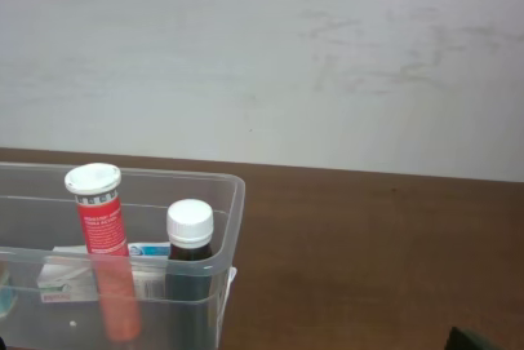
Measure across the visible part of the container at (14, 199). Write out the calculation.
Actual size: about 15.9 cm
Edge pixels: (13, 345), (25, 164)
Size in the image = sqrt((25 - 13)^2 + (345 - 164)^2) = 181 px
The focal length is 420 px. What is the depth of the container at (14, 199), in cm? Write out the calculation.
Depth = focal length * actual size / size in the image = 420 * 15.9 / 181 = 36.9 cm
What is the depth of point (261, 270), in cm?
40.8
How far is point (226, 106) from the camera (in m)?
0.609
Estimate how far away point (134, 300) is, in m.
0.278
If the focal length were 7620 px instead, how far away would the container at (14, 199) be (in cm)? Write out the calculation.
Depth = focal length * actual size / size in the image = 7620 * 15.9 / 181 = 669.4 cm
